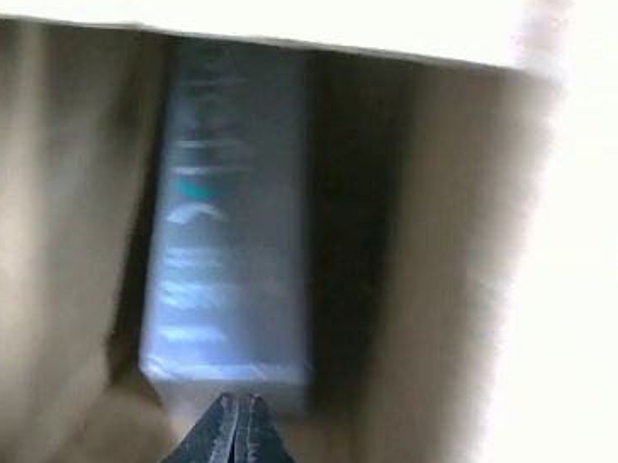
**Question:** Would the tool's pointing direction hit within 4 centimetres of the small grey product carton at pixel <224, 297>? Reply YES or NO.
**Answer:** YES.

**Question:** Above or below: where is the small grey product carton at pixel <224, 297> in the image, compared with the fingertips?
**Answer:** In the image, the small grey product carton at pixel <224, 297> is above the fingertips.

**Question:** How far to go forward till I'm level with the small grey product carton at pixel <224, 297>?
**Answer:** Around 4.9 centimetres forward.

